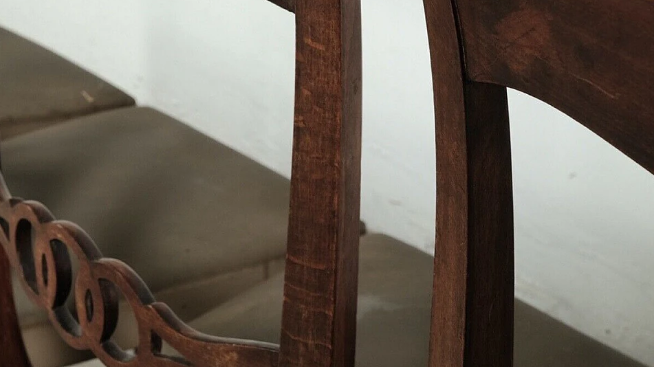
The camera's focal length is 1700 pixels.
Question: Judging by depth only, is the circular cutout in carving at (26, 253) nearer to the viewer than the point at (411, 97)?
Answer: Yes

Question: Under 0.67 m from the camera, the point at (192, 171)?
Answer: No

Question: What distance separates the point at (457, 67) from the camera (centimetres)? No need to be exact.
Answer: 91

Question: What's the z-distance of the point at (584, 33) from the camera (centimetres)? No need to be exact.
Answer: 84

